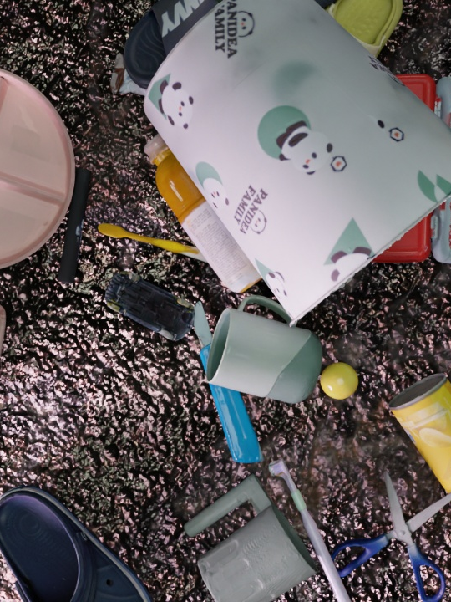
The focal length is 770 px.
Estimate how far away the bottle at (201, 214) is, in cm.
82.2
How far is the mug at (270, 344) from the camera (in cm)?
82.6
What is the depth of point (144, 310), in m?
0.846
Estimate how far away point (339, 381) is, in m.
0.818
